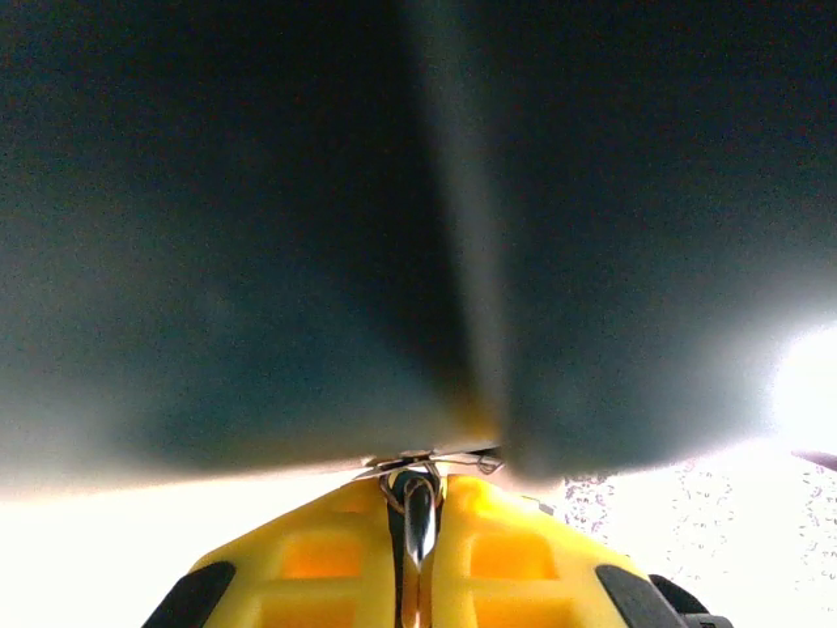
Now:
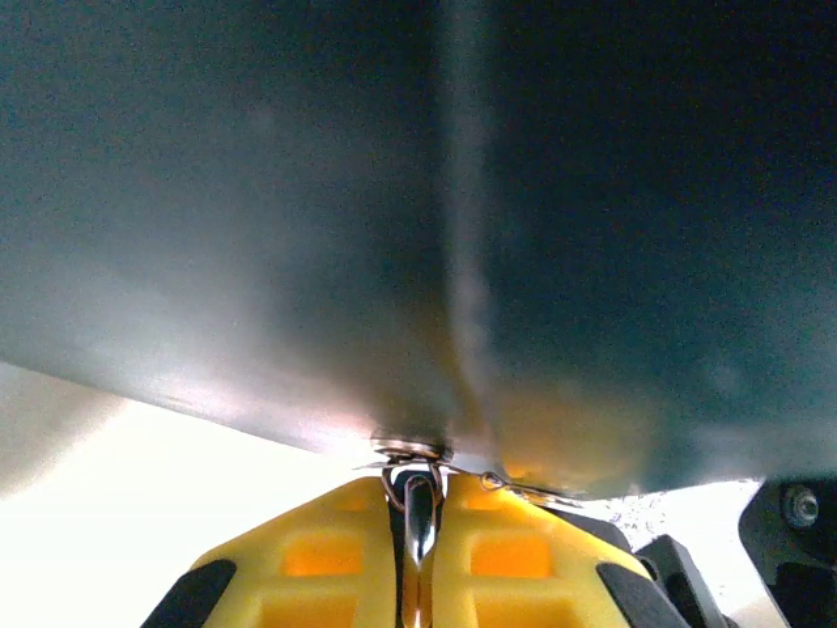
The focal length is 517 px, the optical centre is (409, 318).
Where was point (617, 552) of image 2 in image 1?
on the gripper
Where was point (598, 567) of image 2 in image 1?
on the gripper
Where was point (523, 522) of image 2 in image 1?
moved
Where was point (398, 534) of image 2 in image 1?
on the gripper
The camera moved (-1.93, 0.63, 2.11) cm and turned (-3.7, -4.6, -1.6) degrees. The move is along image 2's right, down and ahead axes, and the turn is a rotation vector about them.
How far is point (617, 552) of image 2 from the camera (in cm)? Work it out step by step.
In image 1: it moves with the camera, so can't triangulate
Estimated depth ~ 6.6 cm
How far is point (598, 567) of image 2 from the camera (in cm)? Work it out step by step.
In image 1: it moves with the camera, so can't triangulate
Estimated depth ~ 6.2 cm
